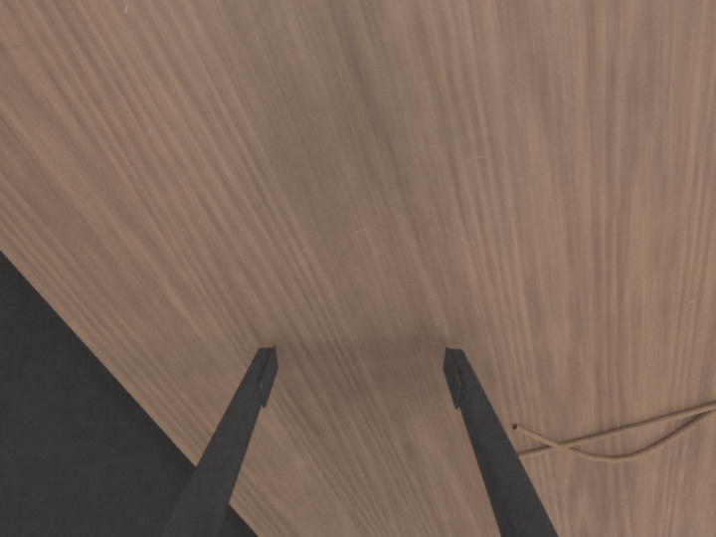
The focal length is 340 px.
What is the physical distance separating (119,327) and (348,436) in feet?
0.397

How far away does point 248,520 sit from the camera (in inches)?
8.65

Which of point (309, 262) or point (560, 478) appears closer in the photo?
point (309, 262)

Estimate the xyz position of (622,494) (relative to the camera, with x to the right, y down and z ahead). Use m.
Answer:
(0.152, 0.130, 0.197)

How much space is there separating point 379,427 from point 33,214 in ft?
0.568

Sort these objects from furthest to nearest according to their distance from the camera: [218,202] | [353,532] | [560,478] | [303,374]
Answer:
1. [353,532]
2. [560,478]
3. [303,374]
4. [218,202]

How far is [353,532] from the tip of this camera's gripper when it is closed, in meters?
0.159

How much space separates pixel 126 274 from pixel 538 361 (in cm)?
17.9

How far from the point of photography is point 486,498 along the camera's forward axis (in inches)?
7.95

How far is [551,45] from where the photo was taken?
0.098 metres

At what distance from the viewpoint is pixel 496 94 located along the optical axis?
0.105m

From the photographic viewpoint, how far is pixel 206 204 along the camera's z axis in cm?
12.3

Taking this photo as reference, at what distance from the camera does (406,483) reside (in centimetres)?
19.7

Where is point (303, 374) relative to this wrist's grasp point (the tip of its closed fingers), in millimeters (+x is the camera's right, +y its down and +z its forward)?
(-26, 13, 18)

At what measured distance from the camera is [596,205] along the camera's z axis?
0.119 meters

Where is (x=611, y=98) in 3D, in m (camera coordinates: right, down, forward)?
(0.077, -0.052, 0.104)

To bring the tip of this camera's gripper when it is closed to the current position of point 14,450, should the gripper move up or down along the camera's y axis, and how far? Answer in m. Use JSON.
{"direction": "down", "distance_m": 0.054}

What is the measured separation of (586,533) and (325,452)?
0.585ft

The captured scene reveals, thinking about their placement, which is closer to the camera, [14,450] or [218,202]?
[218,202]

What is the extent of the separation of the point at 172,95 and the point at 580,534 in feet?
1.047

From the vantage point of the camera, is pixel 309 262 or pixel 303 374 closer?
pixel 309 262

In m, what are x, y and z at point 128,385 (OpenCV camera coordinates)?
(-0.112, 0.057, 0.166)

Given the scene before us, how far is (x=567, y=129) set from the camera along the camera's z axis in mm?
109

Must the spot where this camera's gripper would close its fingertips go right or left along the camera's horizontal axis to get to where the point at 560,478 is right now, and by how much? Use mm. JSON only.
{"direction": "right", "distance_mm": 112}

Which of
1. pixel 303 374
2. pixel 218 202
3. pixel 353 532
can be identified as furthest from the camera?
pixel 353 532

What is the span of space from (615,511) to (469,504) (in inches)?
3.42

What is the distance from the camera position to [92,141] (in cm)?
11.4
